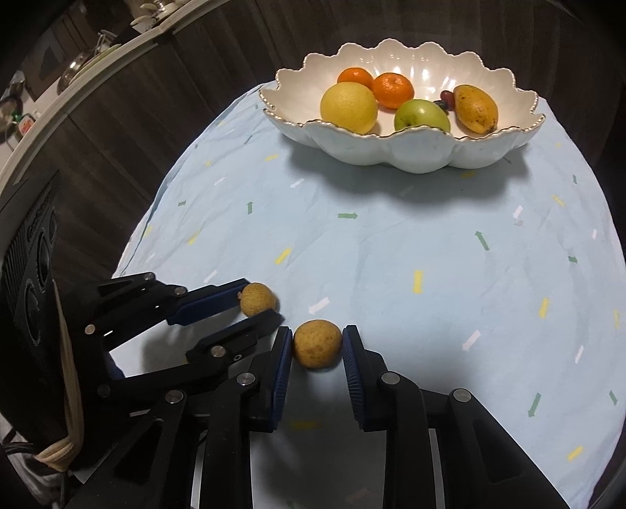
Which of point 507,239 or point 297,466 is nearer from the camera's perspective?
point 297,466

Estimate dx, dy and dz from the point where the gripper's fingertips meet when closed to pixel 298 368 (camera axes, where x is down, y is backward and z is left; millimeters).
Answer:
(20, -3, 12)

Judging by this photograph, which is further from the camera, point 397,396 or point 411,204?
point 411,204

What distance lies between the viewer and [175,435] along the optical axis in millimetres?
48

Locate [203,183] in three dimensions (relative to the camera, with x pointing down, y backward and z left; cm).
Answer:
(-9.8, -24.1, 12.8)

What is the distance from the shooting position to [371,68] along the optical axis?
0.780 feet

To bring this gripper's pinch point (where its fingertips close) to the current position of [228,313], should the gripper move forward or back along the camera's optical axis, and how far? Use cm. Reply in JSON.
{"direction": "forward", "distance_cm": 3.1}

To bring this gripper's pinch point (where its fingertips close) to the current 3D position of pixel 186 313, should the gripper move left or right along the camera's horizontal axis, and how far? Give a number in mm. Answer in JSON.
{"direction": "left", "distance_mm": 76}

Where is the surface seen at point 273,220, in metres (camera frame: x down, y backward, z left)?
(-0.040, -0.190, 0.034)

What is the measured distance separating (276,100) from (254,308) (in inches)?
7.94

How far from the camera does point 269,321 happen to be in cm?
13.6

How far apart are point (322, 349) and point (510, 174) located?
0.214 meters

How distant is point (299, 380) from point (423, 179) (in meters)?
0.172

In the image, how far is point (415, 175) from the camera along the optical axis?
17.6 cm

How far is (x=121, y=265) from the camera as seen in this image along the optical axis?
0.733 feet

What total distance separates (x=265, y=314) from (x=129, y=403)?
8.9 centimetres

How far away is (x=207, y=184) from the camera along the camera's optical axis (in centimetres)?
23.9

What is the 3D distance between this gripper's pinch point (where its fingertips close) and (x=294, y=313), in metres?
0.026

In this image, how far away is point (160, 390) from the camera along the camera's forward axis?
0.077m

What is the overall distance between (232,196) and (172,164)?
0.694 m

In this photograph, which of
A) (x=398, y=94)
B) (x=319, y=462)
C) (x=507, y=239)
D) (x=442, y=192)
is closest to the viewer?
(x=319, y=462)

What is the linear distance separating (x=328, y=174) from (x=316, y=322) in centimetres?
13.6

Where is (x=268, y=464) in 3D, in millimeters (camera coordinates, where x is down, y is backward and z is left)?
(115, -107, 28)

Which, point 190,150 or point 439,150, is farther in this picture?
point 190,150

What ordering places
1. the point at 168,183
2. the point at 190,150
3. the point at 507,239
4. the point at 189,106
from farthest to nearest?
the point at 189,106
the point at 190,150
the point at 168,183
the point at 507,239

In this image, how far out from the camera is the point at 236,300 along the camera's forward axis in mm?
148

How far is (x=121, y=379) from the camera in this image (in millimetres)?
71
